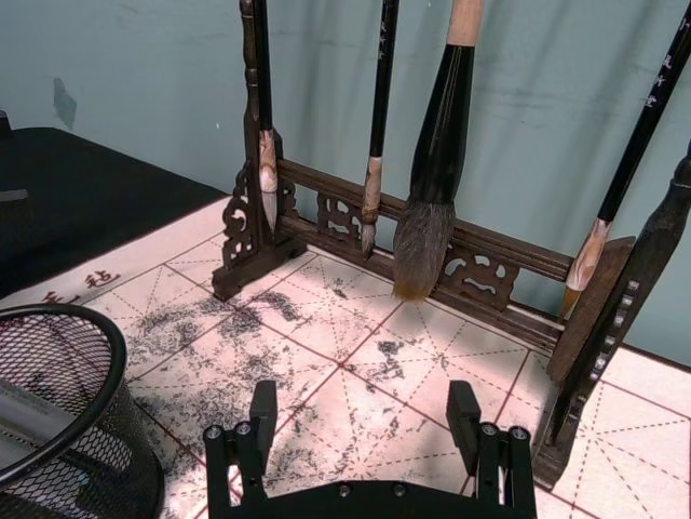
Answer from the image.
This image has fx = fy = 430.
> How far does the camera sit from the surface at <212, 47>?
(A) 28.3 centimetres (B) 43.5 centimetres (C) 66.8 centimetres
(B)
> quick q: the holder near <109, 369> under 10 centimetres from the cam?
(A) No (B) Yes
(A)
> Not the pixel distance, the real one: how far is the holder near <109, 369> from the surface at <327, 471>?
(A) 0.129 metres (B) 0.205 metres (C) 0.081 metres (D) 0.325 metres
(A)
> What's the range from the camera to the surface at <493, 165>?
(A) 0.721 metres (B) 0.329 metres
(B)
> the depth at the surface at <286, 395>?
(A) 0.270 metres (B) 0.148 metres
(A)
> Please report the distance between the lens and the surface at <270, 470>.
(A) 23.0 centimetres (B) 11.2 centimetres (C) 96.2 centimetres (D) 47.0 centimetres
(A)
